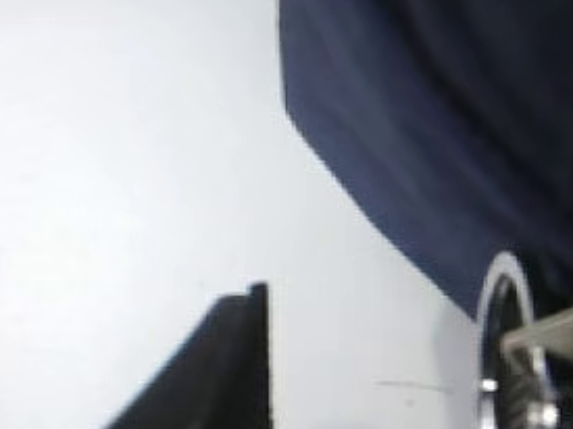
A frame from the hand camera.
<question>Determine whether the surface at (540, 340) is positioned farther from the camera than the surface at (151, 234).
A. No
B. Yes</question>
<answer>A</answer>
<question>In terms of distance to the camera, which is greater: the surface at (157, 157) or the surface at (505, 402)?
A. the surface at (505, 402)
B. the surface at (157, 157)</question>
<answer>B</answer>
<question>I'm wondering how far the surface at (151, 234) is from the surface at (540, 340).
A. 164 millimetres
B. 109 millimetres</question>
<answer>B</answer>
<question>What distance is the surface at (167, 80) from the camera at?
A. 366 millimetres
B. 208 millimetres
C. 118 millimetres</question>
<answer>B</answer>
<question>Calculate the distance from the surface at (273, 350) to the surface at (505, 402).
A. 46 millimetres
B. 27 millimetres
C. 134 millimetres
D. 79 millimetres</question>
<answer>D</answer>
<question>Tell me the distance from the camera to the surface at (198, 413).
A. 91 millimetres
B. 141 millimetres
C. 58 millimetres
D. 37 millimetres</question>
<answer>A</answer>
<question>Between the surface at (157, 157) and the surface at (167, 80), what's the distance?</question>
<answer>17 millimetres</answer>
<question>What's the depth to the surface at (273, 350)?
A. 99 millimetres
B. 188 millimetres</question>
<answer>B</answer>
